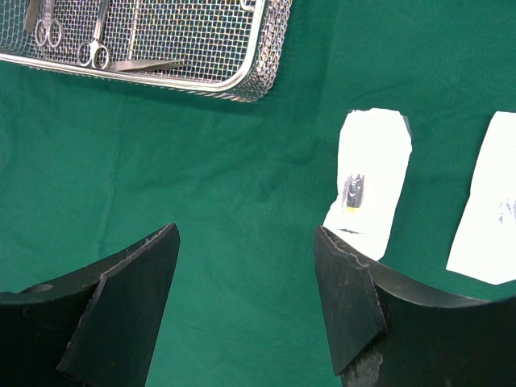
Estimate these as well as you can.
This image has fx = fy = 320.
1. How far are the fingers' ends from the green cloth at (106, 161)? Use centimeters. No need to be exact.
roughly 27 centimeters
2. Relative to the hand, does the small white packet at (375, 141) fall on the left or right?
right
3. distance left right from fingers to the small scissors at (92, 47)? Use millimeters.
left 182 millimeters
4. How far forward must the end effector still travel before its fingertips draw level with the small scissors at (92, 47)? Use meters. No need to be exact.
roughly 0.27 meters
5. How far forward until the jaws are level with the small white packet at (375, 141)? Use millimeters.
roughly 99 millimeters
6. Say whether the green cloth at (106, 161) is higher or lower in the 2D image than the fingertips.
higher
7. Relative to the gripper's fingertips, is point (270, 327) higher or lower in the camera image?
lower
